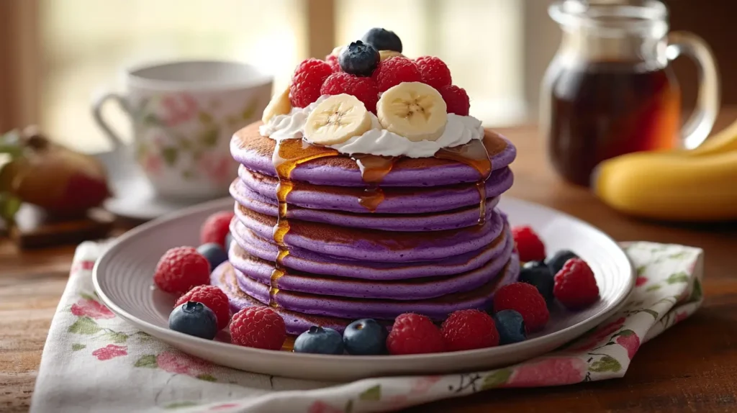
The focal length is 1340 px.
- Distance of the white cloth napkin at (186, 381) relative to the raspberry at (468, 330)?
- Around 116 millimetres, point to point.
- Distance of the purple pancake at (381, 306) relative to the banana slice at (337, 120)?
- Around 81 millimetres, point to point.
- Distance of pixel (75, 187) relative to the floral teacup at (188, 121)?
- Around 74 millimetres, point to point.
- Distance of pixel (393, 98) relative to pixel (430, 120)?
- Around 18 millimetres, point to point.
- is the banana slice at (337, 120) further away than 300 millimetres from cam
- yes
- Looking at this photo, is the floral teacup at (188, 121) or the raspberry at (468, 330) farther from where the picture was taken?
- It would be the floral teacup.
